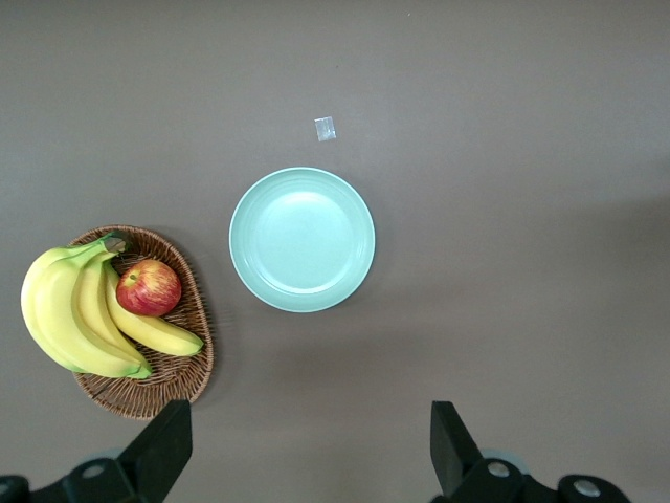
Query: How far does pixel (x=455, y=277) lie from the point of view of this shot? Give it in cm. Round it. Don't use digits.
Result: fifty-eight centimetres
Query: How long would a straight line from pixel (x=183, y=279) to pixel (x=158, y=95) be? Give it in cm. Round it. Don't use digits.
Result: twenty-five centimetres
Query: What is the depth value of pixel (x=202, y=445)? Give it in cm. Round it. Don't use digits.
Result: sixty-one centimetres
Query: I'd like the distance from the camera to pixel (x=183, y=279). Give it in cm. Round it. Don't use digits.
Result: fifty-six centimetres
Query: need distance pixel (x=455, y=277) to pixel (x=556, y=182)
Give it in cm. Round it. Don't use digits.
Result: nineteen centimetres
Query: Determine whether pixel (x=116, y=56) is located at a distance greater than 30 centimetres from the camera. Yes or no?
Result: yes
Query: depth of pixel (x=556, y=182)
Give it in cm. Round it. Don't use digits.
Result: fifty-six centimetres
